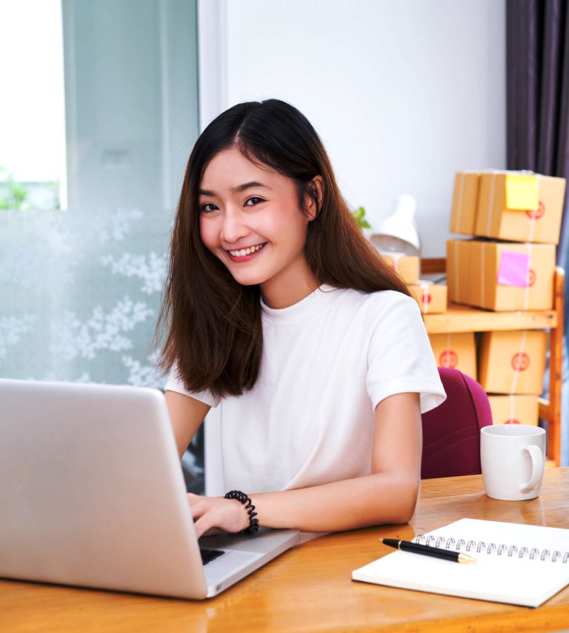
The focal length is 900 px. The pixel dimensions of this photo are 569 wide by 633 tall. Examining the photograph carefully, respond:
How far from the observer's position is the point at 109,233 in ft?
9.48

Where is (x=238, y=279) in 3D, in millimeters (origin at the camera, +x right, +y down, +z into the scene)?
(-70, -56, 1367)

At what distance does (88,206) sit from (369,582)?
2190mm

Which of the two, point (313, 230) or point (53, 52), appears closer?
point (313, 230)

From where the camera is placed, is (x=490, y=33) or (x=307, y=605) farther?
(x=490, y=33)

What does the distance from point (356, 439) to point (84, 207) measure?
1.73 meters

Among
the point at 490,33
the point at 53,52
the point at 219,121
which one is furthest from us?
the point at 490,33

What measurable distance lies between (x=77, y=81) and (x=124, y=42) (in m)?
0.19

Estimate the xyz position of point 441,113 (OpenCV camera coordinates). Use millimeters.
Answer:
(566, -729, 3248)

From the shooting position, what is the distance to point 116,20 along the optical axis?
9.21 ft

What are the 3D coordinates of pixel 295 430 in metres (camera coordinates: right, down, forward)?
(0.02, 0.18, 1.41)

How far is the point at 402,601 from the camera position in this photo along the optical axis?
825 millimetres

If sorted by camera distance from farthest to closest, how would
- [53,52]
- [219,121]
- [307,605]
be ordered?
[53,52]
[219,121]
[307,605]

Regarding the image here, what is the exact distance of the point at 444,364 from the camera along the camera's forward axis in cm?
289

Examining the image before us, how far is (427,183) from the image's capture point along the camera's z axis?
3240 millimetres

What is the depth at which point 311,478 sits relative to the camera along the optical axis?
138cm

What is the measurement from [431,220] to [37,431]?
2583 millimetres

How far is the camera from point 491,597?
820mm

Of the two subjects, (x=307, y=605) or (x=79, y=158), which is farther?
(x=79, y=158)

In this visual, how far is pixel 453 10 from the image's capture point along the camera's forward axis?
10.6ft

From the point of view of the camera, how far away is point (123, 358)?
116 inches

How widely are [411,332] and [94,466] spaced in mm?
635

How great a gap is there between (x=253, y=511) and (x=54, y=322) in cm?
198
